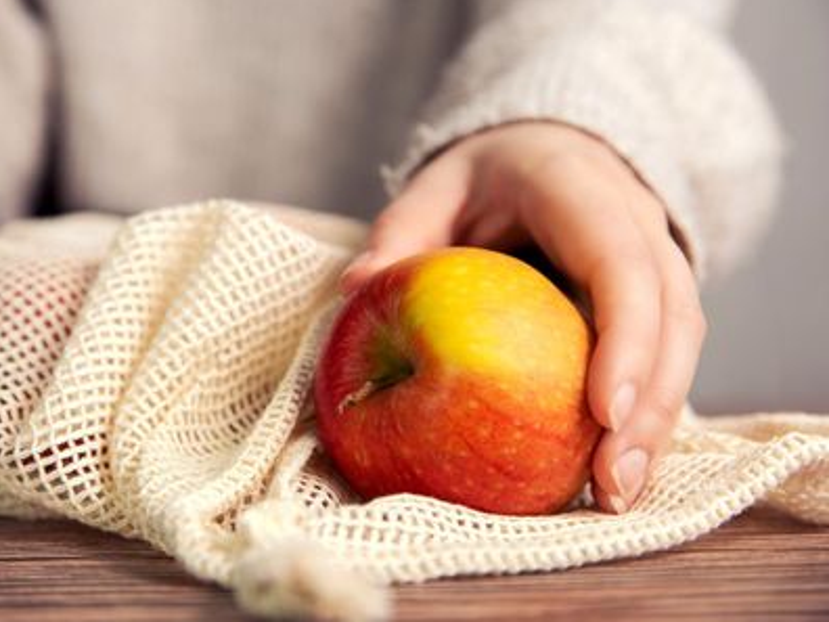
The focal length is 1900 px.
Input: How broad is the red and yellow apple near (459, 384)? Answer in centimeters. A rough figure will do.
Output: Around 8 cm
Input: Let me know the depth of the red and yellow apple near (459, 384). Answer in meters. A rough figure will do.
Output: Around 0.51 m
